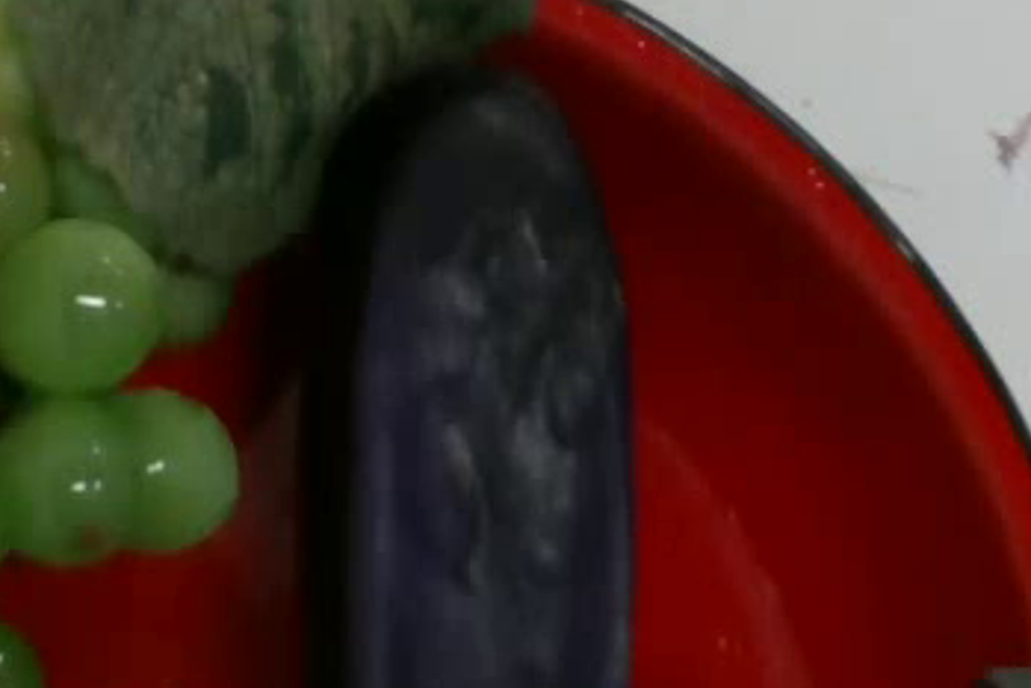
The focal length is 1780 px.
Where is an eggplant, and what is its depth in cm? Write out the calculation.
Location: (468, 559)
Edges: (306, 551), (631, 549)
Size in the image = √((631 − 306)² + (551 − 549)²) = 325 px
Actual size ≈ 4.1 cm
Depth = focal length × actual size ÷ size in the image = 1780 × 4.1 ÷ 325 = 22.5 cm
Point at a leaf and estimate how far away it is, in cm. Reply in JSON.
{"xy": [211, 13], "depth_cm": 21.6}
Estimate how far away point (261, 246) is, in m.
0.231
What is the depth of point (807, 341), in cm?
24.7
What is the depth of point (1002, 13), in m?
0.283
